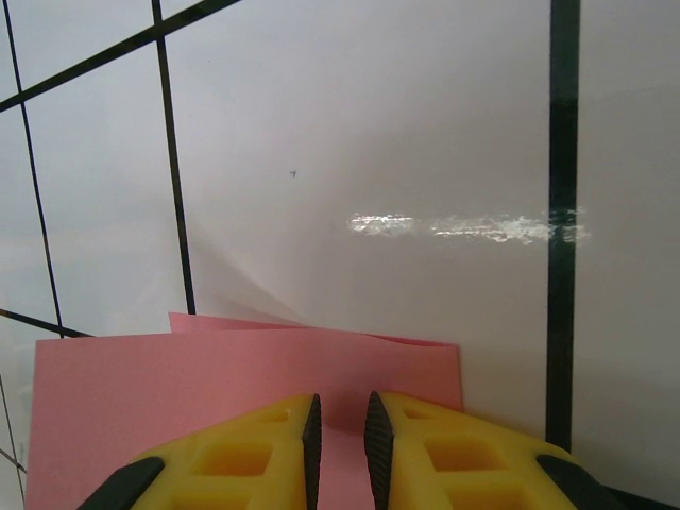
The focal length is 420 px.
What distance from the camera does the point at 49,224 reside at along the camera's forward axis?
17.6 centimetres

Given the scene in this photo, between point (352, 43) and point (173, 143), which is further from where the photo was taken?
point (173, 143)

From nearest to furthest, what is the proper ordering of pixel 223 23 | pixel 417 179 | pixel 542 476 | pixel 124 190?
1. pixel 542 476
2. pixel 417 179
3. pixel 223 23
4. pixel 124 190

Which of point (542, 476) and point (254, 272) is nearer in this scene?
point (542, 476)

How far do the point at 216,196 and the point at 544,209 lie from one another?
3.16 inches

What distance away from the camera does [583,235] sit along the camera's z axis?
6.5 cm

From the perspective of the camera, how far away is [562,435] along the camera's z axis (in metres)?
0.071

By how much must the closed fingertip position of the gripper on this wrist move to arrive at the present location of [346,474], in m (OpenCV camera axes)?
(0.000, 0.017, 0.007)

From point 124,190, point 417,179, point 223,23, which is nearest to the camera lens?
point 417,179

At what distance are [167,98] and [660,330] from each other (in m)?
0.124

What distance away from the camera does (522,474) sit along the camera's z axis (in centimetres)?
5.8

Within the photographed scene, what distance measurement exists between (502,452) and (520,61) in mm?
61

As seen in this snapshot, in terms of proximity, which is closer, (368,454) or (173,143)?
(368,454)

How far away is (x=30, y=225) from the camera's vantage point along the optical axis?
0.615 feet

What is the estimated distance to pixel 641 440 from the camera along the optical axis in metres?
0.065

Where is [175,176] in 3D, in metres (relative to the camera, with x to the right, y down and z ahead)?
(-0.047, -0.024, 0.121)

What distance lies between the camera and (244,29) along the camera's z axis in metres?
0.097

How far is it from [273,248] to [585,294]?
0.220 ft

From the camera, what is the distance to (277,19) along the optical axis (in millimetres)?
91

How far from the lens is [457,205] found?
75 millimetres

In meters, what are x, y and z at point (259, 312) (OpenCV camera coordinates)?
(-0.021, 0.014, 0.110)

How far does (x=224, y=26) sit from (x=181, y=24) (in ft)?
0.057

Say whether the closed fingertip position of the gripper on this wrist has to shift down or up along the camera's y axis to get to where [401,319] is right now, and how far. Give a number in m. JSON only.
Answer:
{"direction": "up", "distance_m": 0.022}

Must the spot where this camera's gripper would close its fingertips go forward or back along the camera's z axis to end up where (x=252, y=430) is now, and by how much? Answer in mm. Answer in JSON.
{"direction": "back", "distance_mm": 21}

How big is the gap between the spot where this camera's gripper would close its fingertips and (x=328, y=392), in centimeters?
0.8

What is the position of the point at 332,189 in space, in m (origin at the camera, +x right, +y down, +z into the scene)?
(-0.002, -0.015, 0.090)

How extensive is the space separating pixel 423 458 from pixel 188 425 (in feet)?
0.308
